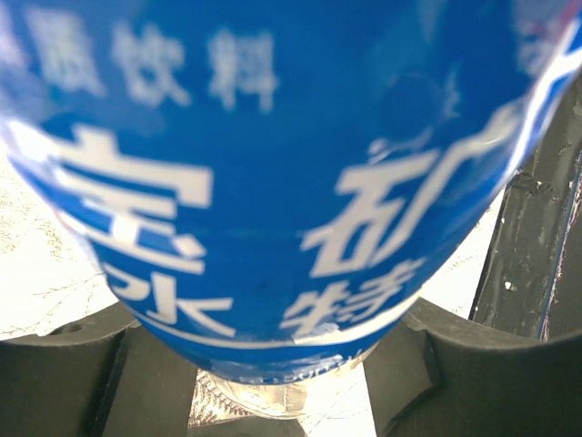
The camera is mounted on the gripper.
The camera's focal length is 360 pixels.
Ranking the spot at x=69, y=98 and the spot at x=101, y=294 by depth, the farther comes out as the spot at x=101, y=294.
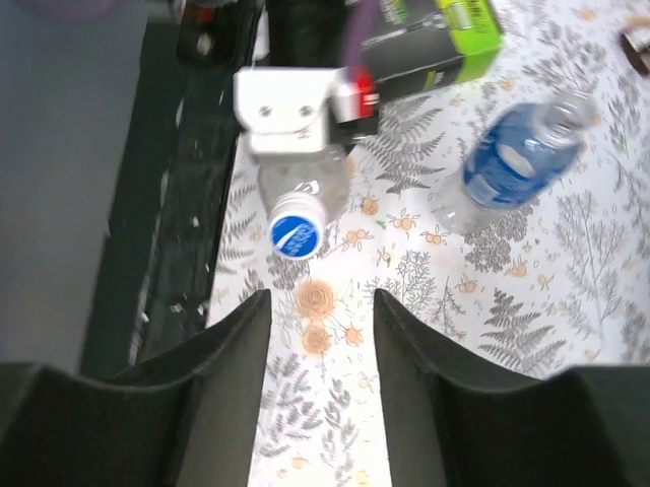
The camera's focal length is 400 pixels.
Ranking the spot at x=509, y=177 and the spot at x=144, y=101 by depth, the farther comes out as the spot at x=144, y=101.
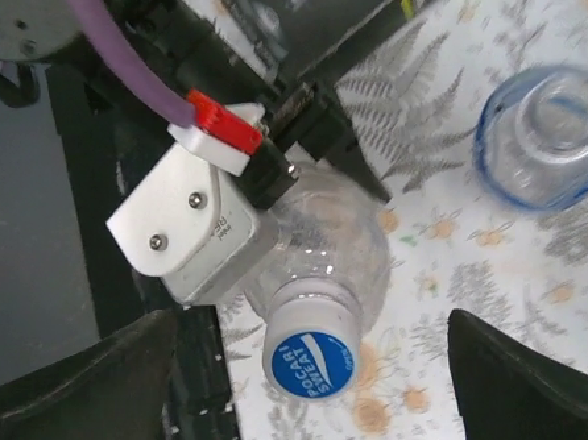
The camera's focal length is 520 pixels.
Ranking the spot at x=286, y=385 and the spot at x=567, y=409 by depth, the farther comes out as the spot at x=286, y=385.
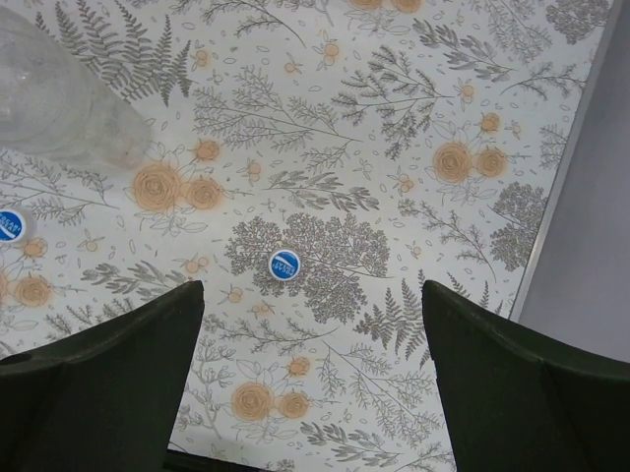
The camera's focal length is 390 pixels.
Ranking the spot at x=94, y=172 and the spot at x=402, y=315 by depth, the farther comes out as the spot at x=402, y=315.
